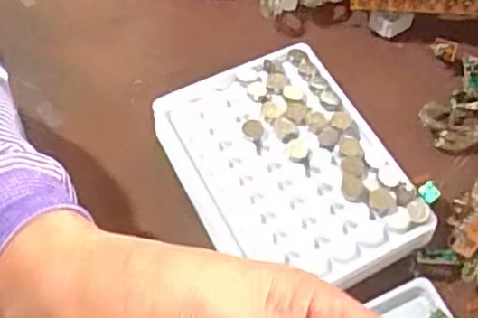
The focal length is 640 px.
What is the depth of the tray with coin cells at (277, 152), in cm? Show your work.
Endpoints: (230, 69), (354, 286)
Real span: about 13.0 cm
Apparent span = sqrt((354 - 230)^2 + (286 - 69)^2) = 250 px
Depth = focal length * real span / apparent span = 640 * 13.0 / 250 = 33.3 cm
